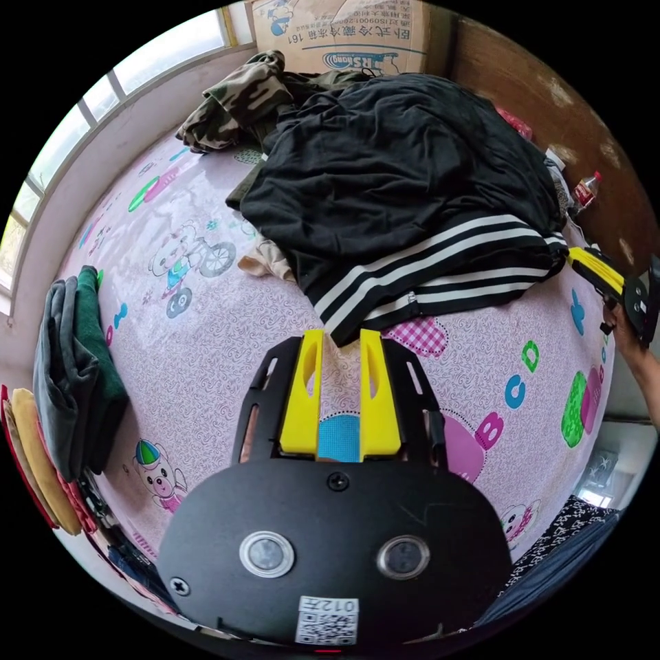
### Is it the spot at x=305, y=442 or the spot at x=247, y=364 that's farther from the camera?
The spot at x=247, y=364.

### how far away is the spot at x=176, y=249 from the camera in this shot
(Unit: millimeters) Roughly is fine. Write numbers in words.
Two hundred thirty millimetres.

### how much further back is the spot at x=308, y=226 compared to the spot at x=433, y=479
(Unit: millimeters) Roughly is fine. Write numbers in words.
One hundred forty-eight millimetres.

### Depth to the spot at x=351, y=190, please. (Unit: millimeters) Roughly is fine. Write numbers in words.
Two hundred one millimetres.

### Guess how far the spot at x=198, y=269 is from the lens. (Unit: millimeters) Roughly is fine. Write numbers in words.
Two hundred seventeen millimetres.

### Please compute the straight-line distance between the spot at x=198, y=269 and the spot at x=308, y=226. (Unit: millimeters) Roughly is fine. Write numbers in words.
One hundred sixty-three millimetres.

### Roughly how far is the spot at x=305, y=442 from the spot at x=433, y=479 in the actual scene? (Unit: millimeters) Roughly is fine. Write numbers in words.
Forty-five millimetres.

